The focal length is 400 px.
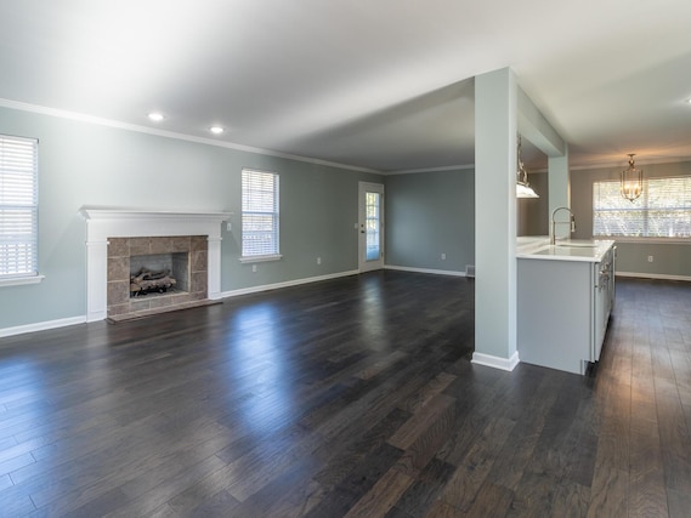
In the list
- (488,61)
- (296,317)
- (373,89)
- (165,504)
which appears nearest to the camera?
(165,504)

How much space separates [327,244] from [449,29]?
5639 mm

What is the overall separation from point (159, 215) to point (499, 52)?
4.16 m

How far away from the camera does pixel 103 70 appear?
3.09 meters

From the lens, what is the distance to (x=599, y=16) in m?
2.39

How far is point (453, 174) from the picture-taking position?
28.2ft

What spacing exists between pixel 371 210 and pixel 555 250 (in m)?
5.42

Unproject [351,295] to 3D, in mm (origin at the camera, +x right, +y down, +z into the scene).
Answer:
(88, 571, 6224)

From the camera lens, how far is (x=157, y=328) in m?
4.29

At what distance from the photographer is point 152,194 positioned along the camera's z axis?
5104 mm

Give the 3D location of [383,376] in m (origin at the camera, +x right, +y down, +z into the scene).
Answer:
(0.28, 0.88, 2.99)

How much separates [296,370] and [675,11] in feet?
10.9

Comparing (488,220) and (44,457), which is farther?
(488,220)

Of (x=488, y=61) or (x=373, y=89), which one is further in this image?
(x=373, y=89)

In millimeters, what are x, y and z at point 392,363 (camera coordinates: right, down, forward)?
(383, 855, 3269)

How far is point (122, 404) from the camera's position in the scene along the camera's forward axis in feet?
8.13

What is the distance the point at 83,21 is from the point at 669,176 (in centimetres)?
941

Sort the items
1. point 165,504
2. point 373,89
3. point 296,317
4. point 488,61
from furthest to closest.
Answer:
point 296,317, point 373,89, point 488,61, point 165,504

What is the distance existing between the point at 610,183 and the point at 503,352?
22.5 feet

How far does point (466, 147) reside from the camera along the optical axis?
644 centimetres

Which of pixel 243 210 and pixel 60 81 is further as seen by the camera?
pixel 243 210

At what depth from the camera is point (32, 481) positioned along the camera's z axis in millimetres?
1723

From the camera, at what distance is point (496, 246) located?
3202 millimetres
